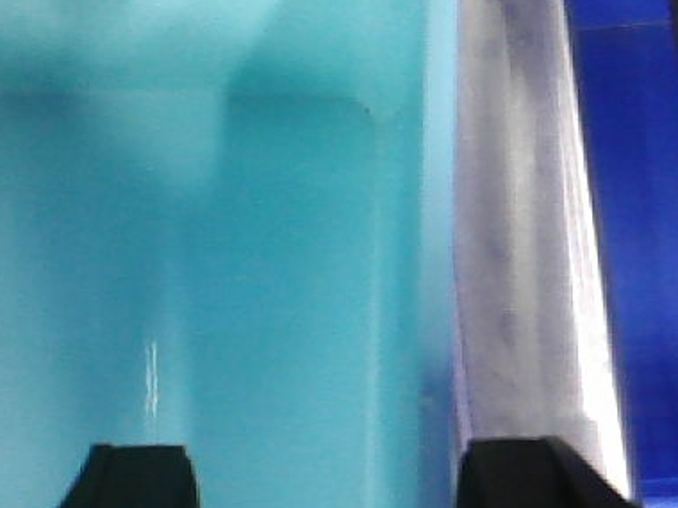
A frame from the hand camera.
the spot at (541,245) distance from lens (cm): 23
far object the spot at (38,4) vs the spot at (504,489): spot at (38,4)
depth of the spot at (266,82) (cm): 23
